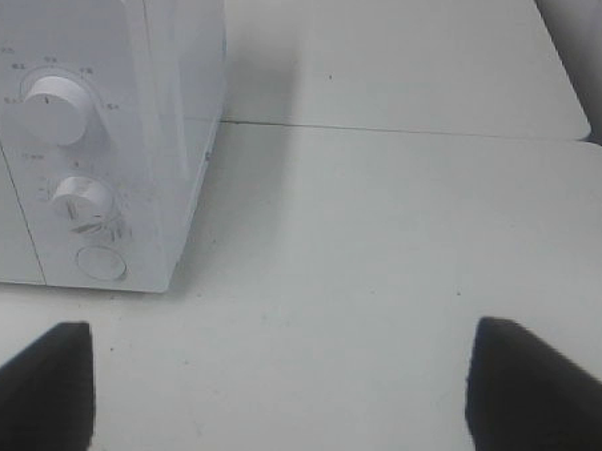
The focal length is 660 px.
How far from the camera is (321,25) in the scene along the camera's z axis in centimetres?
84.0

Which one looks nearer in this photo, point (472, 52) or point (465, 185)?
point (465, 185)

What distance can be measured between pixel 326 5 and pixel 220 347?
21.96 inches

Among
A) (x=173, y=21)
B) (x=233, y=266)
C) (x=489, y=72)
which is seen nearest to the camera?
(x=173, y=21)

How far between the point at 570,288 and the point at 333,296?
0.615 feet

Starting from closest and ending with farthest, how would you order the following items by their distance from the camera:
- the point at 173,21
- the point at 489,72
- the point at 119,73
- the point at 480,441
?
the point at 480,441 → the point at 119,73 → the point at 173,21 → the point at 489,72

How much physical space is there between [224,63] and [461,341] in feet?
1.162

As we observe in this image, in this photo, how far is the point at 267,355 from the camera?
0.481 m

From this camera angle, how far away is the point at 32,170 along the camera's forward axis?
420 millimetres

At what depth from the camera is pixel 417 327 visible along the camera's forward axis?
19.81 inches

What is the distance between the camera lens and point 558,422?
91 mm

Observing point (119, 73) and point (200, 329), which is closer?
point (119, 73)

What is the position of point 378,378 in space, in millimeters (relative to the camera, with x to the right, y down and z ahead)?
(54, 106, 471)

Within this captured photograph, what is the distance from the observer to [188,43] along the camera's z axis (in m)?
0.488

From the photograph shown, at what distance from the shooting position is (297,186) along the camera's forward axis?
2.019 feet

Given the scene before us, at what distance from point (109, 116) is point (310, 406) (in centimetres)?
23.0

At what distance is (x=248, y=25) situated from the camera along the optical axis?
83.4 cm

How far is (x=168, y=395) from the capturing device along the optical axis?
45.6 cm

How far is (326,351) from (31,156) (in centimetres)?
24.2

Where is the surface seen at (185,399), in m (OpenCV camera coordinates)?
(-0.078, 0.118, 0.455)

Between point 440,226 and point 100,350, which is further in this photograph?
point 440,226

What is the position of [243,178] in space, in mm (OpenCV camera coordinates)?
(-54, -44, 621)

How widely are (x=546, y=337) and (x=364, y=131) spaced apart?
0.913 feet
